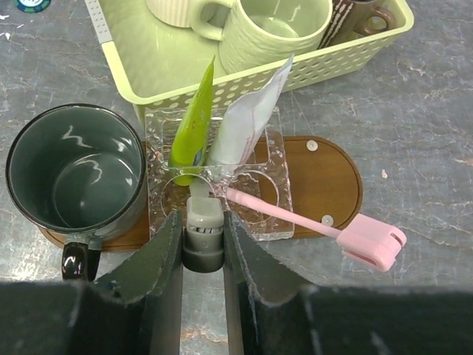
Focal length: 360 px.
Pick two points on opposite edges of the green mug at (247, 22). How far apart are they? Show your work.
True size ≈ 13.7 cm
Opposite edges: (197, 33), (332, 6)
Apparent size = sqrt((332 - 197)^2 + (33 - 6)^2) = 138 px
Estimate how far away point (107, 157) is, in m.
0.30
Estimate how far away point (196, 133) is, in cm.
20.8
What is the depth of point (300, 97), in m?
0.40
